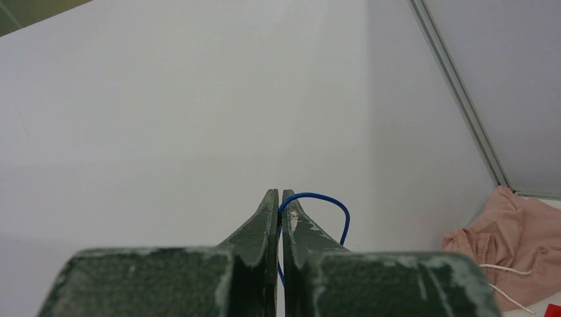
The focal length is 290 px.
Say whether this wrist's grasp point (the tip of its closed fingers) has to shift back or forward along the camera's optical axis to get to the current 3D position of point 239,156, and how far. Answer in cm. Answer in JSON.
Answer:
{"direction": "forward", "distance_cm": 44.6}

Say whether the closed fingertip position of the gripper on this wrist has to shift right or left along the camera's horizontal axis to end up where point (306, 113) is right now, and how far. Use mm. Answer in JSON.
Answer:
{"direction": "right", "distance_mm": 51}

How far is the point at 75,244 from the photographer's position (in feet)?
1.568

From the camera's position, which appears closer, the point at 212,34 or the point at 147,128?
the point at 147,128

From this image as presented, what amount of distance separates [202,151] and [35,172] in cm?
26.8

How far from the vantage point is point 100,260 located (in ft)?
0.107

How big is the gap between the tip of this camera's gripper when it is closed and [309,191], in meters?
0.514

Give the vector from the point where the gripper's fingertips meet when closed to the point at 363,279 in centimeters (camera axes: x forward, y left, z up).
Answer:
(-11.8, -1.1, 0.5)

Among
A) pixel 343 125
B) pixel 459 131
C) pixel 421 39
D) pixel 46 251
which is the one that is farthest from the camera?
pixel 459 131

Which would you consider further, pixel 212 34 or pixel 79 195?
pixel 212 34

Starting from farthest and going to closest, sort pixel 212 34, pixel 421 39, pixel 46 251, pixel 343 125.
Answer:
pixel 421 39 → pixel 343 125 → pixel 212 34 → pixel 46 251

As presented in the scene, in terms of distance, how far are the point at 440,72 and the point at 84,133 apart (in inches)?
34.99

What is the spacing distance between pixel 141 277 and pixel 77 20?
619 millimetres

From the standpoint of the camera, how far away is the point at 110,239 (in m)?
0.500

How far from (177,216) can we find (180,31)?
14.11 inches

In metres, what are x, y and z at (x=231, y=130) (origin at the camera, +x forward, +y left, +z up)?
(0.589, 0.111, 0.060)

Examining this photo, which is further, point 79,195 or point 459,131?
point 459,131

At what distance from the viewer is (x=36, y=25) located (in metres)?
0.463

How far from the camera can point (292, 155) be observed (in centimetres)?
64.1

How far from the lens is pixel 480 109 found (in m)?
0.829

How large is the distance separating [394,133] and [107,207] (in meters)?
0.672

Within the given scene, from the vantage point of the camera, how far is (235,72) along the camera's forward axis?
59.4 cm

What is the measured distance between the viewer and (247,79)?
1.980ft

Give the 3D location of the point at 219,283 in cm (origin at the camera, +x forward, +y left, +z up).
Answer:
(3.1, 0.7, -1.4)

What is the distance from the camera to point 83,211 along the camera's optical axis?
48.5cm

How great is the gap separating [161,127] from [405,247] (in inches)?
26.36

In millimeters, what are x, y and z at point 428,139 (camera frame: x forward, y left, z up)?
(800, -403, 55)
